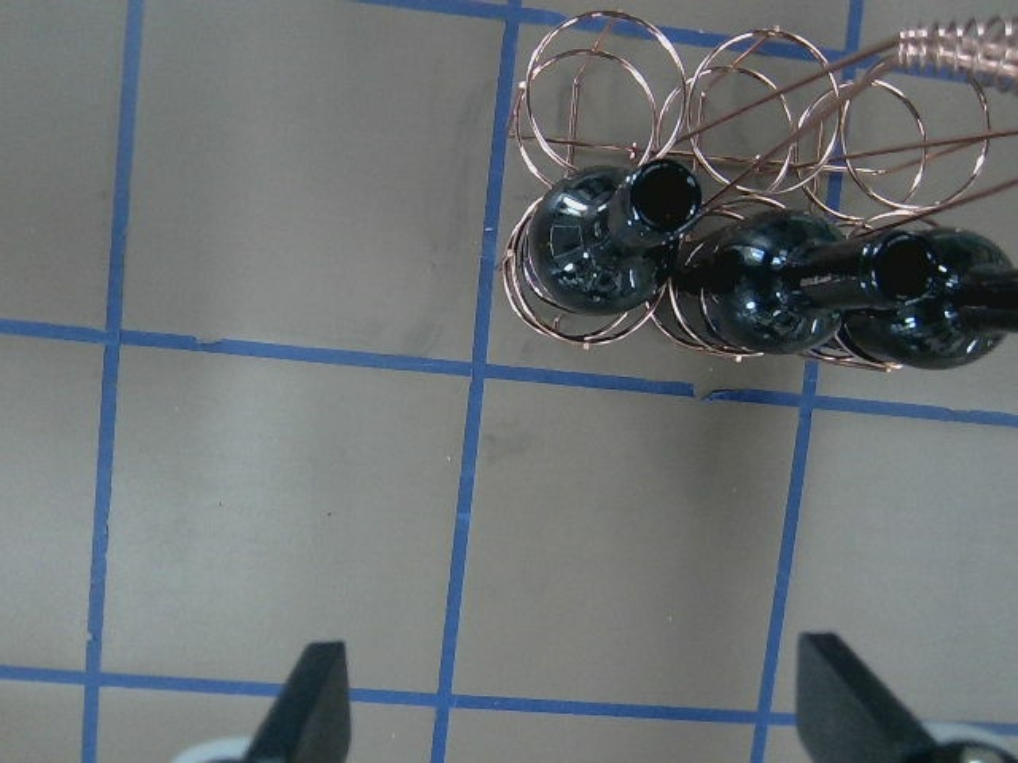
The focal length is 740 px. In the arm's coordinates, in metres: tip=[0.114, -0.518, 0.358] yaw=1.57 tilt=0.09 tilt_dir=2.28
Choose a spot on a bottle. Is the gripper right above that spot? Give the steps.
Bottle: at (589, 223)
Going straight down, the gripper lands at: (498, 446)
Error right in the image ≈ 0.036 m
Error up in the image ≈ 0.123 m
Image right, in the arm's axes = (cos(yaw), sin(yaw)) = (cos(1.57), sin(1.57)) = (0.001, 1.000)
Image up, in the arm's axes = (-sin(yaw), cos(yaw)) = (-1.000, 0.001)
Move = error right × image right + error up × image up = 0.036 × (0.001, 1.000) + 0.123 × (-1.000, 0.001) = (-0.123, 0.036) m
Goal = tip + move = (0.114, -0.518) + (-0.123, 0.036) = (-0.009, -0.482) m
Distance to move = √((-0.123)² + 0.036²) = 0.128 m
Lined up (within 0.02 m)? 0.128 ≥ 0.02, so no
